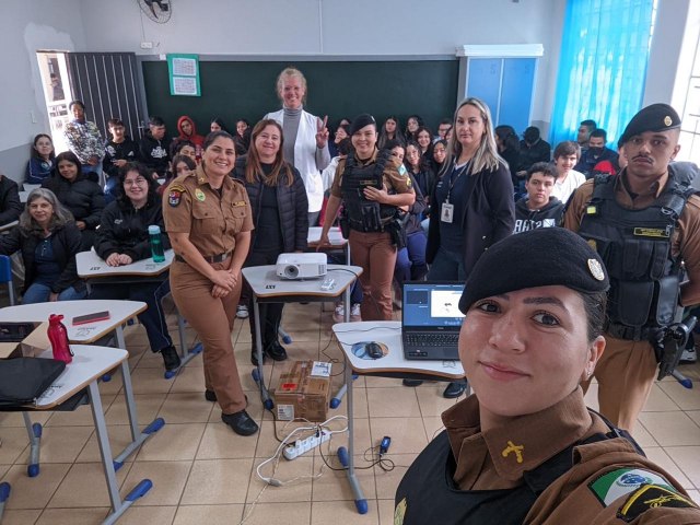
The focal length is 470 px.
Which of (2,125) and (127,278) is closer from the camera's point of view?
(127,278)

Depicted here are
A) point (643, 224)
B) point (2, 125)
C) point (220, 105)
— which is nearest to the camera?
point (643, 224)

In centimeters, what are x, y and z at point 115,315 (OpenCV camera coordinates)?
(-135, 30, 271)

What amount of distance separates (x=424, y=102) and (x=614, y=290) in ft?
22.2

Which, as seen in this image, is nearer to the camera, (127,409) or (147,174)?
(127,409)

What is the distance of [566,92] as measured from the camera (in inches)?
288

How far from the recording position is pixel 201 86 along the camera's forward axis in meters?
8.02

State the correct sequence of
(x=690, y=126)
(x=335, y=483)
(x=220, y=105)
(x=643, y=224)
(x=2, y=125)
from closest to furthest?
(x=643, y=224), (x=335, y=483), (x=690, y=126), (x=2, y=125), (x=220, y=105)

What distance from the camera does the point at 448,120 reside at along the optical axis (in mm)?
7707

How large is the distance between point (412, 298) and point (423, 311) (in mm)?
88

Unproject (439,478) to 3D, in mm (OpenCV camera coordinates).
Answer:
(169, 410, 896)

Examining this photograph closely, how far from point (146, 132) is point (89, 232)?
3695 millimetres

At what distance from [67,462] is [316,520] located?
1525 millimetres

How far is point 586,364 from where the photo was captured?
0.76 meters

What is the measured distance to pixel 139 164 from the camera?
382 centimetres

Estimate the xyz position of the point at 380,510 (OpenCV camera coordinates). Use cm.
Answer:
(15, 125, 237)

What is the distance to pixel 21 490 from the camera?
8.25ft

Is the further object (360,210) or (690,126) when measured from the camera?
(690,126)

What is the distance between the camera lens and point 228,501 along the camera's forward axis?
7.96ft

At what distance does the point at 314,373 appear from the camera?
3207 mm

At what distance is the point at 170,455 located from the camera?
2758 mm

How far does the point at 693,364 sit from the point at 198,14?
817 centimetres

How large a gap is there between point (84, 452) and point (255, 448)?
1.01 meters
